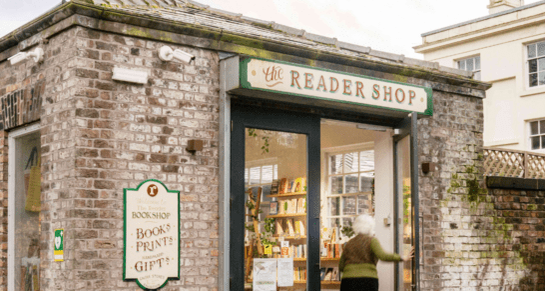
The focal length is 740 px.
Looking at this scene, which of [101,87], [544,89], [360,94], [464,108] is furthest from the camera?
[544,89]

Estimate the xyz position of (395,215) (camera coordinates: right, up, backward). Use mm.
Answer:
(1466, -831, -8752)

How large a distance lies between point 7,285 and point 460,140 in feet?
18.9

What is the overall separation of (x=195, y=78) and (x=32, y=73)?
166 centimetres

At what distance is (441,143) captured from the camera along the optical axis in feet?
30.8

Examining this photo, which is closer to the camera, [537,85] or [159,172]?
[159,172]

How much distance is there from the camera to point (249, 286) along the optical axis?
7552 millimetres

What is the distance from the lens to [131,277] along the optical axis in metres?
6.69

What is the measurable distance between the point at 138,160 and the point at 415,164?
310 centimetres

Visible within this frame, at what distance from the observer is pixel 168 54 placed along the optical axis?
708cm

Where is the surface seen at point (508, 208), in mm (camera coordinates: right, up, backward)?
(3215, -856, -10006)

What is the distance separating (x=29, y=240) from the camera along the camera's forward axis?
7.73m

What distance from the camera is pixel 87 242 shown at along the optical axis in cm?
652

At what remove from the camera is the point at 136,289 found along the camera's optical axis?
6737mm

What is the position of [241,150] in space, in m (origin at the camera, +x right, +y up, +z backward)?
(-0.32, -0.05, -7.58)

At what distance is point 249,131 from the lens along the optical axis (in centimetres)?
770

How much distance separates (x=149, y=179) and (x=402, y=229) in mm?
3238

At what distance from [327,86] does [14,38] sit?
10.8ft

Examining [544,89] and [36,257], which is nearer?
[36,257]

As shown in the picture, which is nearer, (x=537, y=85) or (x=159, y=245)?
(x=159, y=245)

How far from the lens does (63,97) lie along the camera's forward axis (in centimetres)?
678

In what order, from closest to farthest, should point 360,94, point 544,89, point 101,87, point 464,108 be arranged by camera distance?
point 101,87 → point 360,94 → point 464,108 → point 544,89

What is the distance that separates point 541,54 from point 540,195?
10.5 m
